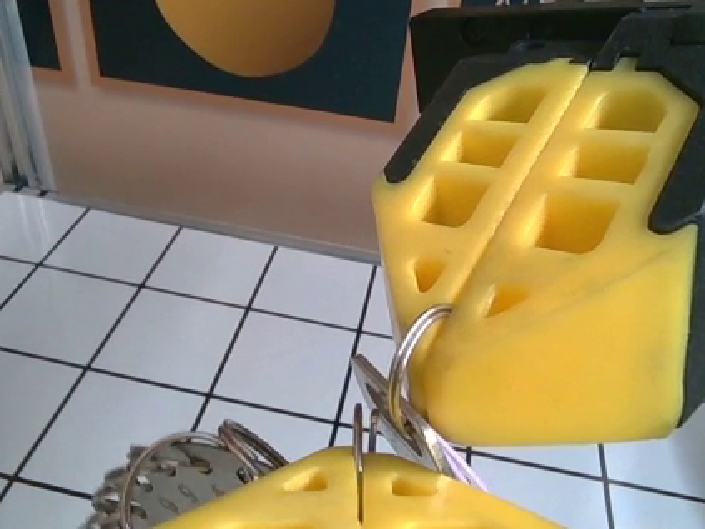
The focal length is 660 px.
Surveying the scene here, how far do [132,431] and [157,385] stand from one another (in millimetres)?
45

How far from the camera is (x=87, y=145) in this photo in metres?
0.72

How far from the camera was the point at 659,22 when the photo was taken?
0.372 ft

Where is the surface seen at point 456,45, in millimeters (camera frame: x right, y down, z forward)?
(23, -49, 147)

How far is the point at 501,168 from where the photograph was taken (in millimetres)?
102

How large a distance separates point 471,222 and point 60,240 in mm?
612

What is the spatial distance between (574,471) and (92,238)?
47.7cm

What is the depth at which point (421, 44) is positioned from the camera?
5.94 inches

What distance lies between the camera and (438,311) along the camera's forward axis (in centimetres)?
8.9

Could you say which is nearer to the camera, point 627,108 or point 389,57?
point 627,108

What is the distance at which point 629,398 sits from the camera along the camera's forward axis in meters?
0.09

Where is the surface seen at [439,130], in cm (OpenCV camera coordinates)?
(1.5, -2.3, 11.4)

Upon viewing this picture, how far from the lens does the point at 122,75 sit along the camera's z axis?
66.5cm

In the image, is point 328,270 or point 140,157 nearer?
point 328,270

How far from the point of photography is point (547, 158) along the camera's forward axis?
3.98 inches

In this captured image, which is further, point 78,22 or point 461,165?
point 78,22

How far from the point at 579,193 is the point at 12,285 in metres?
0.59
